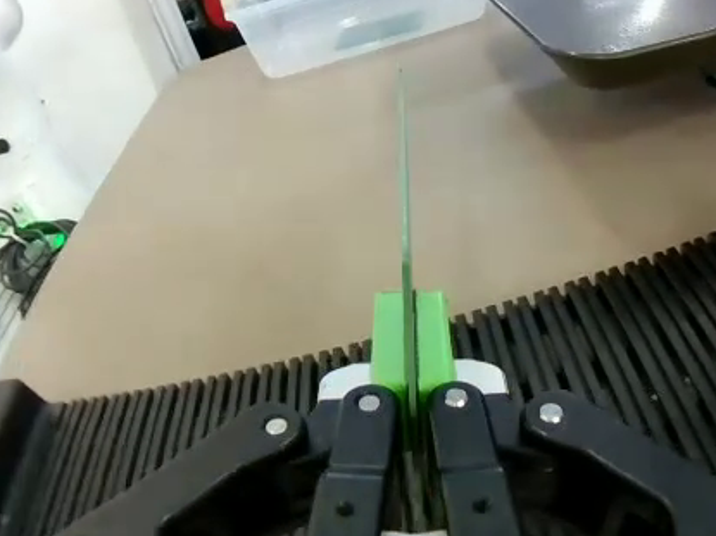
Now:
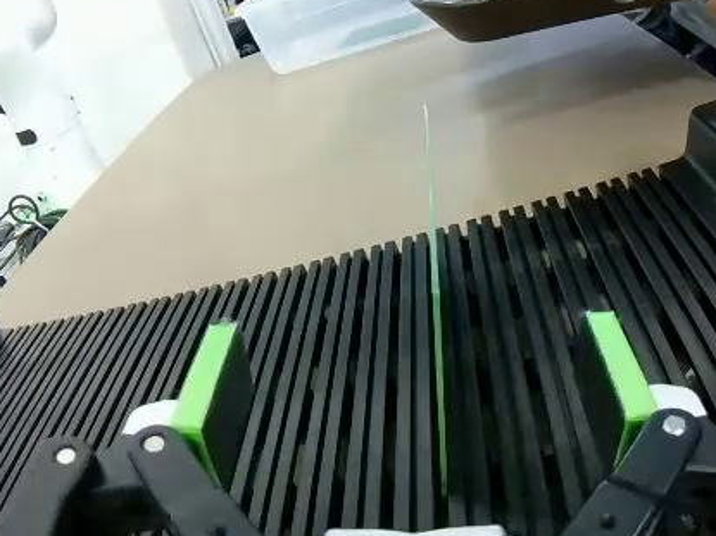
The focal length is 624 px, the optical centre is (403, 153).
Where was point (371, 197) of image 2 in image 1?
[434, 240]
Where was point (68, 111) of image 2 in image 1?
[40, 116]
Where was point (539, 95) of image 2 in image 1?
[575, 123]
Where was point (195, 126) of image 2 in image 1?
[191, 139]
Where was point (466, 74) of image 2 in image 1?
[481, 91]
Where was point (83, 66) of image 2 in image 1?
[35, 55]
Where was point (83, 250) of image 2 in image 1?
[107, 294]
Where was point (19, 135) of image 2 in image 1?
out of view
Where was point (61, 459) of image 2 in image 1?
on the gripper
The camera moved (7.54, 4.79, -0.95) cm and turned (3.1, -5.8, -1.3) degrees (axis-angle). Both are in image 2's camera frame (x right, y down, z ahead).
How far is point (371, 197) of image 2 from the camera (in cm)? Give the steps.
In image 1: (434, 240)
Lens distortion: small
Without the rotation = (434, 240) rotated by (-3.1, 5.8, 1.3) degrees = (496, 277)
Shift in x = 496 - 371 = 125 px
Pixels from centre = 496 - 403 = 93 px
Depth = (focal length × move right - pixels from centre × move ahead) / shift = (624 × 7.54 - 93 × (-0.95)) / 125 = (4704.96 - (-88.35)) / 125 = 4793.31 / 125 = 38.3 cm
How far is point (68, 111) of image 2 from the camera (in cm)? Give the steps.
In image 1: (40, 116)
Lens distortion: too large to triangulate
Estimated depth ≈ 90.6 cm
